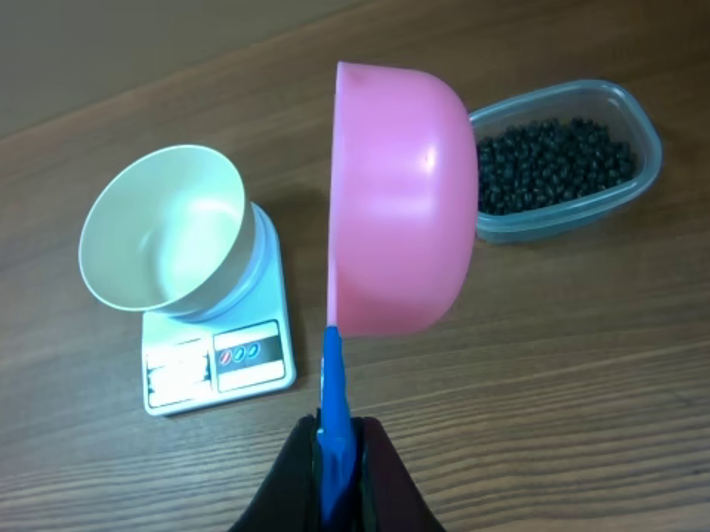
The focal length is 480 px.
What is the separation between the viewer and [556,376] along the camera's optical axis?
1.272 ft

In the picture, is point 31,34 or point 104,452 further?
point 31,34

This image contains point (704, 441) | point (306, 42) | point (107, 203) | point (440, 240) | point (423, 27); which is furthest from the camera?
point (306, 42)

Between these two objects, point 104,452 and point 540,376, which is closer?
point 540,376

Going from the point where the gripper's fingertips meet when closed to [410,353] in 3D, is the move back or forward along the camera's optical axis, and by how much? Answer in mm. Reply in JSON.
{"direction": "forward", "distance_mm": 329}

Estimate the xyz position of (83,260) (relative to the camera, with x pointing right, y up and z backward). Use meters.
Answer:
(-0.245, 0.005, -0.423)

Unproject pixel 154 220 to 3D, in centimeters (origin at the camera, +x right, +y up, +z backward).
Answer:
(-20.6, 4.6, -48.7)

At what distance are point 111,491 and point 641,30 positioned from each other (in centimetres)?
69.7

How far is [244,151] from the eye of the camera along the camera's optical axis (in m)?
0.572

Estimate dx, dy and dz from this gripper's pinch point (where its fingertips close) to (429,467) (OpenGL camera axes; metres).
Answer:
(0.063, -0.126, -0.288)

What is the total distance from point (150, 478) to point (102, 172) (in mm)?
398

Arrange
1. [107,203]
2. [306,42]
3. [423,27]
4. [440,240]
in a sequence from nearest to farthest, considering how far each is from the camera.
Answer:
[440,240] → [107,203] → [423,27] → [306,42]

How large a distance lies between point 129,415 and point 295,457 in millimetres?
464

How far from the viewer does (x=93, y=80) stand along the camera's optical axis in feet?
2.142

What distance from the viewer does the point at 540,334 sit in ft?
1.323

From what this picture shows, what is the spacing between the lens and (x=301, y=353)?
0.449 meters

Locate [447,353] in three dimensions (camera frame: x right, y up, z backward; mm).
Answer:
(79, -76, -416)

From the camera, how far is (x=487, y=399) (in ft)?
1.290

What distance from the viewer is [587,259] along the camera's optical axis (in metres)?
0.419

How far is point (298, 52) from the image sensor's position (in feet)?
2.026

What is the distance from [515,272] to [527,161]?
0.316ft

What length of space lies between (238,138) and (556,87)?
35.8cm

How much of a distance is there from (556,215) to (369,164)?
307 mm

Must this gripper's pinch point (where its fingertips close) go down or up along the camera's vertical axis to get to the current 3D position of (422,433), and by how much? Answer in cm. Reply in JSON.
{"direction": "down", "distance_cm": 10.3}

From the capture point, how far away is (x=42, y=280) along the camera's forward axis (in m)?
0.572

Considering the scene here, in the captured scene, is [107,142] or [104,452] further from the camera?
[107,142]

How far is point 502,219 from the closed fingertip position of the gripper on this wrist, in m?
0.310
